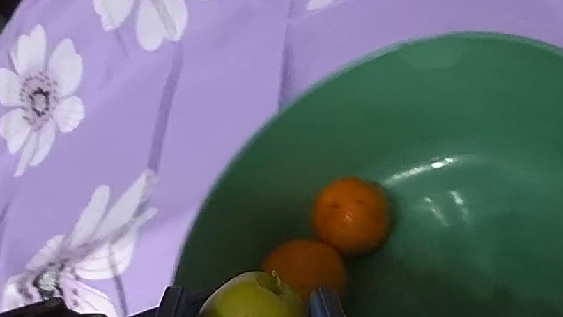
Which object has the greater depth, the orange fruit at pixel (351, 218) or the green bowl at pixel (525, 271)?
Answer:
the orange fruit
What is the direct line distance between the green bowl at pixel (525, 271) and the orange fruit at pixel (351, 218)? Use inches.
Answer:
4 in
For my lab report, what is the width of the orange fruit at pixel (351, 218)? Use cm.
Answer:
4 cm
